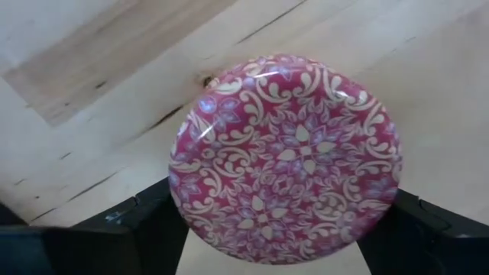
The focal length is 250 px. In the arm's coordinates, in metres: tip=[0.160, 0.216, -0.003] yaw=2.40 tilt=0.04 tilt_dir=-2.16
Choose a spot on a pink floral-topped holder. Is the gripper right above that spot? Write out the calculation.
Pink floral-topped holder: at (286, 156)
Going straight down, the gripper lands at: (269, 183)
Offset right in the image ≈ 0.001 m
Offset up in the image ≈ 0.027 m
Image right, in the arm's axes = (cos(yaw), sin(yaw)) = (cos(2.40), sin(2.40)) = (-0.737, 0.675)
Image up, in the arm's axes = (-sin(yaw), cos(yaw)) = (-0.675, -0.737)
Move = offset right × image right + offset up × image up = 0.001 × (-0.737, 0.675) + 0.027 × (-0.675, -0.737) = (-0.019, -0.019) m
New position = tip + move = (0.160, 0.216) + (-0.019, -0.019) = (0.141, 0.197) m
Distance to move = √((-0.019)² + (-0.019)²) = 0.027 m
Lined up (within 0.02 m)? 0.027 ≥ 0.02, so no
